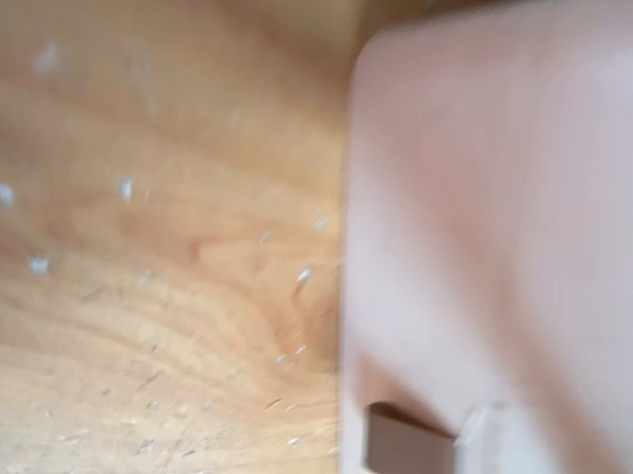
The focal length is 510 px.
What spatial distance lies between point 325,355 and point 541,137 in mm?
114

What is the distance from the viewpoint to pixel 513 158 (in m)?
0.13

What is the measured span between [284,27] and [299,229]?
0.06m

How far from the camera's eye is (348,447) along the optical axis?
0.20 m

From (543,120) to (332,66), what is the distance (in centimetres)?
8.5

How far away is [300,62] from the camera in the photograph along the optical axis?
0.18m

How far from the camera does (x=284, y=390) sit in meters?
0.19

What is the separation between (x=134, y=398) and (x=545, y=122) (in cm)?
13.6

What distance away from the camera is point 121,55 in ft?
0.49

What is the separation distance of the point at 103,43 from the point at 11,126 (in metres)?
0.03

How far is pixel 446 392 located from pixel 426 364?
11 millimetres

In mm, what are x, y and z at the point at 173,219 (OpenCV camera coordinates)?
(-40, -4, 161)

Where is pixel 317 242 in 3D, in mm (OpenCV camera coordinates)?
(2, 2, 190)

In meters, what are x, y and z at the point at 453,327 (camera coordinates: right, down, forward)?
(0.044, 0.027, 0.155)

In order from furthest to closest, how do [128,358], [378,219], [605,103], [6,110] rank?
1. [378,219]
2. [128,358]
3. [6,110]
4. [605,103]

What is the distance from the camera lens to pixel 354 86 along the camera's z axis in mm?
189

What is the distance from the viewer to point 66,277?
14.8 centimetres

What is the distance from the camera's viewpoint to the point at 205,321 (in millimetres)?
170

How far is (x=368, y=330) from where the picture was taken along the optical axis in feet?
0.61

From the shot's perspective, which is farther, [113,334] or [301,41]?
[301,41]

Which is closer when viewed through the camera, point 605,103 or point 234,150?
point 605,103

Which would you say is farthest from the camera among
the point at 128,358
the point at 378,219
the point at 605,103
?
the point at 378,219
